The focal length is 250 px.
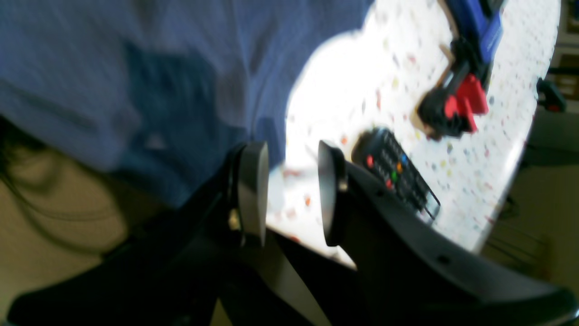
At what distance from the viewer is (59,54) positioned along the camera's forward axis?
0.390ft

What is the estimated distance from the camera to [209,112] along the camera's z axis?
157mm

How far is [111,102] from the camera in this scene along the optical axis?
13.5 cm

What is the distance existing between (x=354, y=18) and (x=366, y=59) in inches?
1.44

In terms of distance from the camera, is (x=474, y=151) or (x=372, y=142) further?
(x=474, y=151)

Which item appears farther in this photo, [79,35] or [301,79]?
[301,79]

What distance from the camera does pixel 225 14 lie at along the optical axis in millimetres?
153

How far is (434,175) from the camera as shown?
1.101ft

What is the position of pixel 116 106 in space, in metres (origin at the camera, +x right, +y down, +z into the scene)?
(-0.097, -0.032, 0.137)

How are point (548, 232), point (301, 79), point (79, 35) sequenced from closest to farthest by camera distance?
point (79, 35) → point (301, 79) → point (548, 232)

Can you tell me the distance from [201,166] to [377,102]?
0.182m

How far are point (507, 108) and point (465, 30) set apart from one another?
0.217m

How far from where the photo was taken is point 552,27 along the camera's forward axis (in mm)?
430

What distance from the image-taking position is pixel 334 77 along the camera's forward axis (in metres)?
0.213

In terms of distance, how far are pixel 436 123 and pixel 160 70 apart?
277mm

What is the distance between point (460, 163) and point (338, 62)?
0.271 metres

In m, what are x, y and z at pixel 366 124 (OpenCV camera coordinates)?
(0.076, -0.039, 0.247)

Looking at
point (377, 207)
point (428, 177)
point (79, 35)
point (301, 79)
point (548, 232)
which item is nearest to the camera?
point (377, 207)

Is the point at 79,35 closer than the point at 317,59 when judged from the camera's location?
Yes

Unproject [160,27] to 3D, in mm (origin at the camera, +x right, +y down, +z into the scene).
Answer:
(-72, -75, 137)

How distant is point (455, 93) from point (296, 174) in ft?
0.717

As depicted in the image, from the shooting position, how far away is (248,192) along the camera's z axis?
3.24 inches

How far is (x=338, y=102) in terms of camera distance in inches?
8.73
